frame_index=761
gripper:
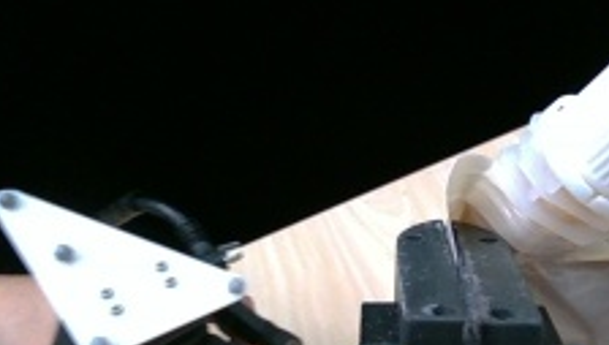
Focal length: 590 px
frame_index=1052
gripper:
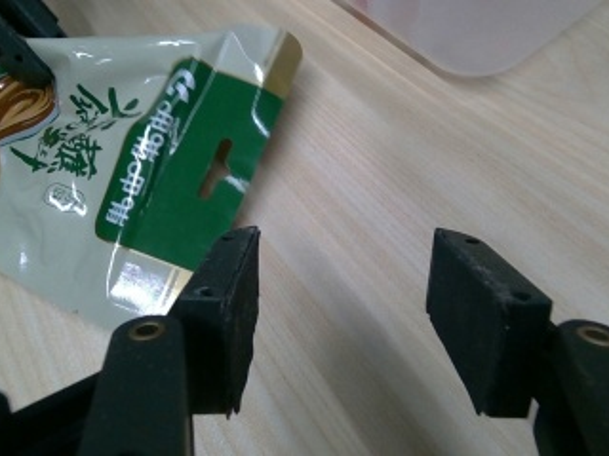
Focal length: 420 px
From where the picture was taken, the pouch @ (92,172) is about 164 mm away.
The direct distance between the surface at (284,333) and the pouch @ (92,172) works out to 101 mm.
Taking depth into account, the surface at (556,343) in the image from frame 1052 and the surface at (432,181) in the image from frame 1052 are 92 mm apart.
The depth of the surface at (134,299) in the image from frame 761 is 227 mm.
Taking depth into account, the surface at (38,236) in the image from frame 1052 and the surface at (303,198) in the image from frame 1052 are 108 mm apart.
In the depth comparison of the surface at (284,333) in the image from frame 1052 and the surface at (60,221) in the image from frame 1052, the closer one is the surface at (284,333) in the image from frame 1052.
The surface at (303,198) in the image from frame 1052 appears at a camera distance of 155 mm.
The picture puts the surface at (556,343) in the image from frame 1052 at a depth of 65 mm.
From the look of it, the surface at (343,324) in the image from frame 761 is 395 mm from the camera.
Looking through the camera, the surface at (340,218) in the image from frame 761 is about 497 mm away.
